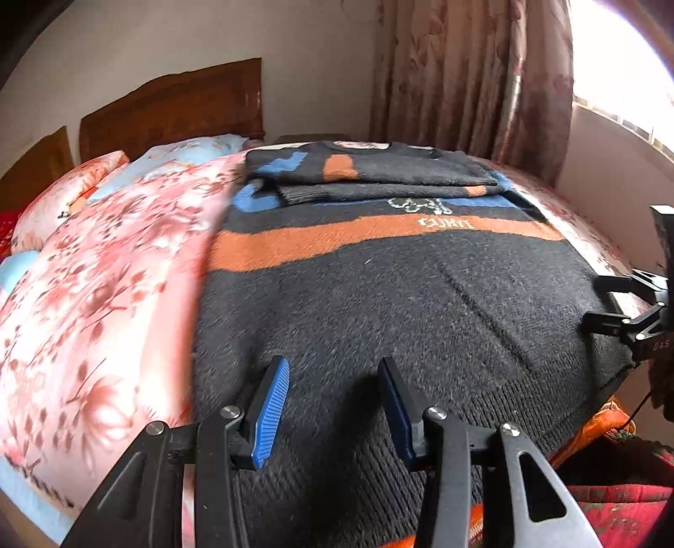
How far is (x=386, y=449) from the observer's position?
98 millimetres

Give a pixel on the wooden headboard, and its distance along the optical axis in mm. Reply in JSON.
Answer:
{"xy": [177, 106], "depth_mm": 1128}

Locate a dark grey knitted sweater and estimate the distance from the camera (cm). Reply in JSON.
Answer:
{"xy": [378, 295], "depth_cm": 16.2}

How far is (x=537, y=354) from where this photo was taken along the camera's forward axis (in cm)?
12.7

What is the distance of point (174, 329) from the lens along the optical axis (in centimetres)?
14.1

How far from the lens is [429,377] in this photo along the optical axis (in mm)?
123

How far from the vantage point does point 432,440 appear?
64 mm

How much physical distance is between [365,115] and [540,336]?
1.891m

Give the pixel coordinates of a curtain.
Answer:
(471, 76)

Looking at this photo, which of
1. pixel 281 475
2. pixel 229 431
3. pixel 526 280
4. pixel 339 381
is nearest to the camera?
pixel 229 431

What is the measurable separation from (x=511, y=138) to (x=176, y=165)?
1.051m

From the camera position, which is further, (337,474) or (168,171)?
(168,171)

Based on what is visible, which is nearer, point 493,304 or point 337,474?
point 337,474

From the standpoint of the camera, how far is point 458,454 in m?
0.053

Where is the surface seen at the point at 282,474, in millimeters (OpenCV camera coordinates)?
(-21, 77, 90)

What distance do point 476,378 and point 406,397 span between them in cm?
6.6

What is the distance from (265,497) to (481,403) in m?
0.114

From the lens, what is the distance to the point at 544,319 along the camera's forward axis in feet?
0.487

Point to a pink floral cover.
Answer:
(105, 274)

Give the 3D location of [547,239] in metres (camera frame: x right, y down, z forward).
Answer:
(0.275, -0.069, 0.239)

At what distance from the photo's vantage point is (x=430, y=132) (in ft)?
2.972
